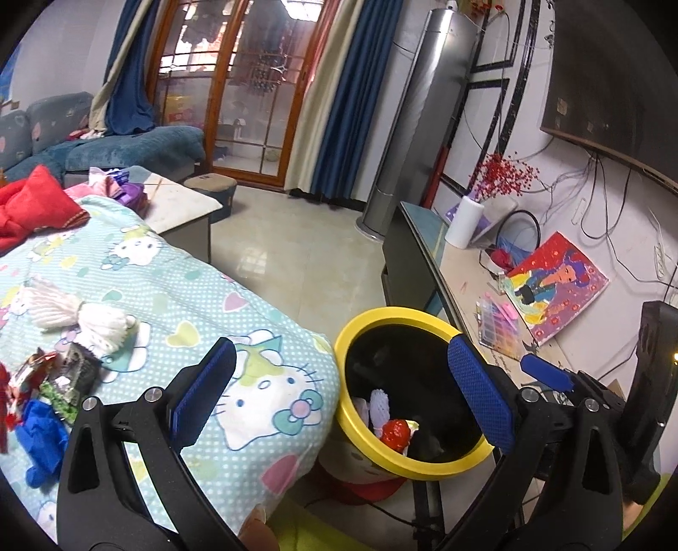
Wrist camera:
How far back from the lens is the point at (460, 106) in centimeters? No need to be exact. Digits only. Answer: 145
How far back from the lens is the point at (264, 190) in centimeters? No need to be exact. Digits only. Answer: 212
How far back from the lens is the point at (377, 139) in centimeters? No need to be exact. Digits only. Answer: 187
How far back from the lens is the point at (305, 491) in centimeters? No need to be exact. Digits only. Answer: 44
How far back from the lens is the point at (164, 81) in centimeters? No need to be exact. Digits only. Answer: 160
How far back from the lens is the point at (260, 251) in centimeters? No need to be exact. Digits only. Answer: 137
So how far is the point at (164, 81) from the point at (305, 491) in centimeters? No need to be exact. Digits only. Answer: 308
